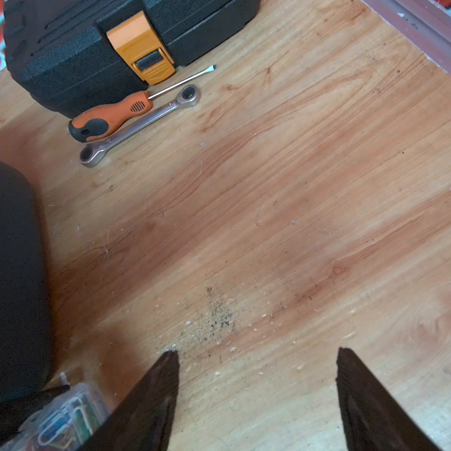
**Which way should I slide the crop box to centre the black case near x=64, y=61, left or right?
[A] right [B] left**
B

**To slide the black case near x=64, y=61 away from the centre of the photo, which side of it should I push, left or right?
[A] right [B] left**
A

